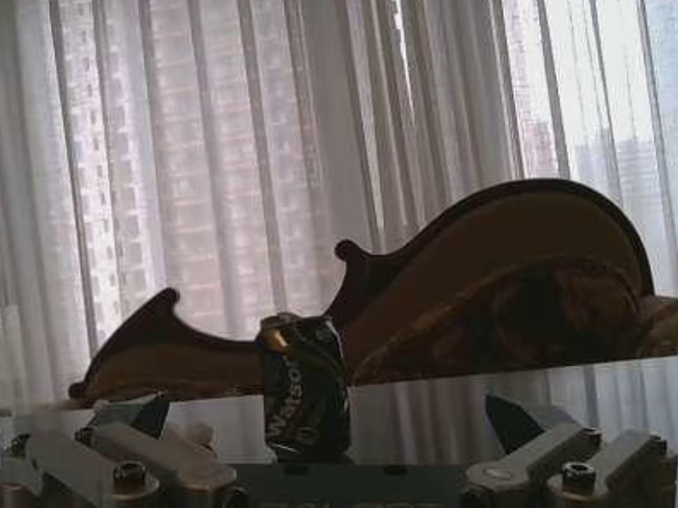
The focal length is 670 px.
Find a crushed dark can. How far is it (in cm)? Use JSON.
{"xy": [302, 368], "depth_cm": 43.2}
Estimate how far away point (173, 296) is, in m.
1.998
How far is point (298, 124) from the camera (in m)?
2.510
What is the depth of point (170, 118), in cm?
257.7
